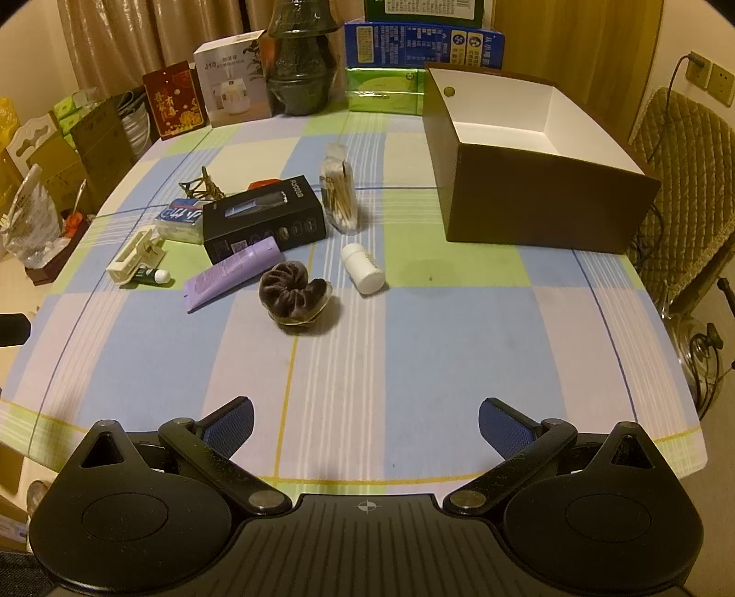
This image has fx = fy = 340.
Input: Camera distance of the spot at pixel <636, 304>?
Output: 29.9 cm.
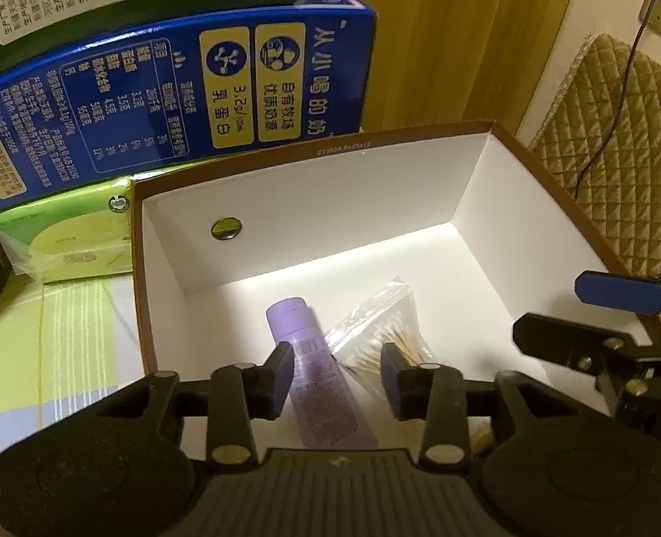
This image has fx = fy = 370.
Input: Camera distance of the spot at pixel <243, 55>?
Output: 16.4 cm.
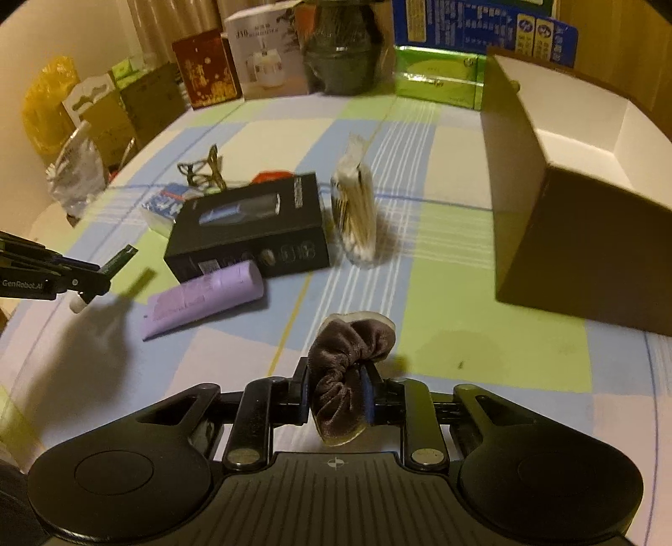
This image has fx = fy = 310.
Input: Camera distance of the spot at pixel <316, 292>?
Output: 23.6 cm.
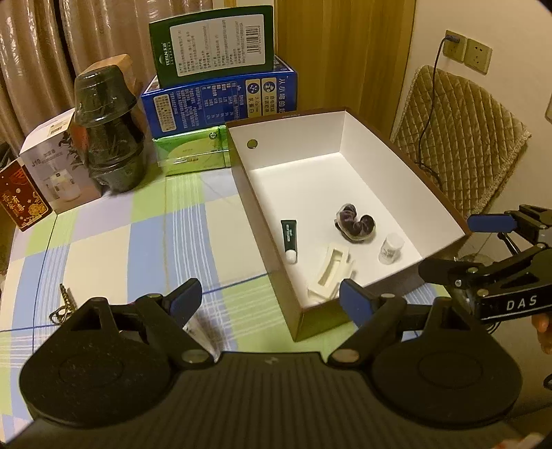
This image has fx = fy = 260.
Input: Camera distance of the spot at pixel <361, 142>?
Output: 45.8 cm.
